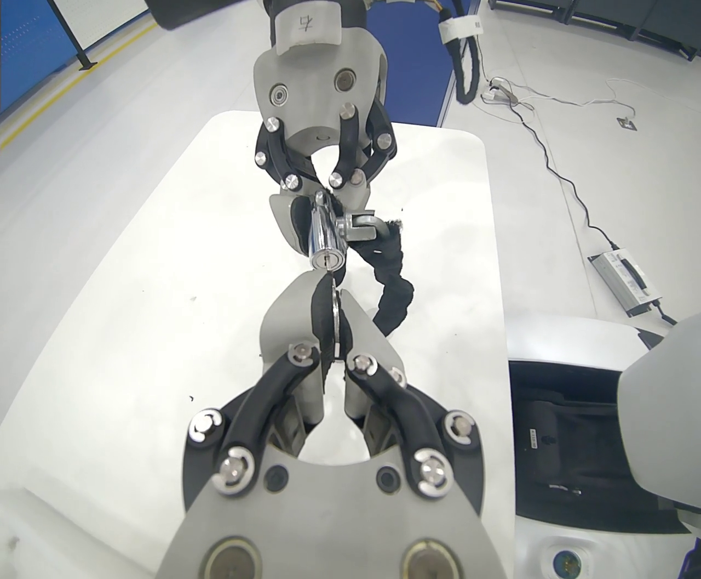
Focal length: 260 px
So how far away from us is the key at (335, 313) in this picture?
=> 0.11 m.
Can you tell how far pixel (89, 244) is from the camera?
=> 1.23 m.
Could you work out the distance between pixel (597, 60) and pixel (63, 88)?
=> 4.85 m.
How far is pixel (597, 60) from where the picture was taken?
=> 2.05 m.
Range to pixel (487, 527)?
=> 0.24 m.
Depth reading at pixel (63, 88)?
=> 2.06 m.
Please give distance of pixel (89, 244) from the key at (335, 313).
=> 1.67 m.
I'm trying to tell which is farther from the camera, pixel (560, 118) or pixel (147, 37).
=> Pixel (147, 37).
